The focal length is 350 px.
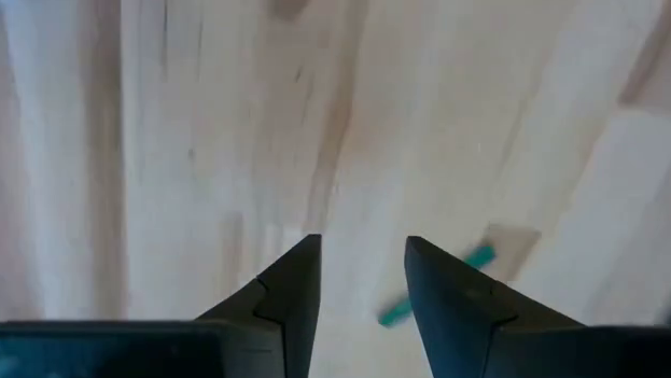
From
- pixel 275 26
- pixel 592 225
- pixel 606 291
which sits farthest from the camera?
pixel 606 291

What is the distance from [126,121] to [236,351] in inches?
5.63

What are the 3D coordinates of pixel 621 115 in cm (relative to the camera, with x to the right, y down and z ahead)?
(14.1, -3.6, 17.0)

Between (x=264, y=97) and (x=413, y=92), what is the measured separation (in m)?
0.07

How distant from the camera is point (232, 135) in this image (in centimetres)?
15.4

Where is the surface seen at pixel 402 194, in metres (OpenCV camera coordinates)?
(0.033, 0.003, 0.174)

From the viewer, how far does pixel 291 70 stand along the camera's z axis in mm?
146

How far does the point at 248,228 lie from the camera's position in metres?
0.17

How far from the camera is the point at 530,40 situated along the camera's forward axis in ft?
0.50

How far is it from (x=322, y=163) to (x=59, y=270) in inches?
5.19

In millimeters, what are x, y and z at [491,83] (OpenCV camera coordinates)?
(70, -48, 157)

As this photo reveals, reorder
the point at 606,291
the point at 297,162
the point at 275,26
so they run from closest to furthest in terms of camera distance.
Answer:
the point at 275,26 < the point at 297,162 < the point at 606,291

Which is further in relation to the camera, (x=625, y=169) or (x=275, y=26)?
(x=625, y=169)

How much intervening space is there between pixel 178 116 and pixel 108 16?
0.141ft

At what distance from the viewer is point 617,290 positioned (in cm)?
21.7

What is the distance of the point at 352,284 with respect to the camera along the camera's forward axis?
19.3 cm

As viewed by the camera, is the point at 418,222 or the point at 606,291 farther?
the point at 606,291

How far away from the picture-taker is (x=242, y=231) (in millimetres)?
173

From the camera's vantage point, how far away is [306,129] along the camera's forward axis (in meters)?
0.16

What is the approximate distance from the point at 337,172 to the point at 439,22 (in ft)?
0.26

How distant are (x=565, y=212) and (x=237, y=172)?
0.17m

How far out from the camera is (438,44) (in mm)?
148
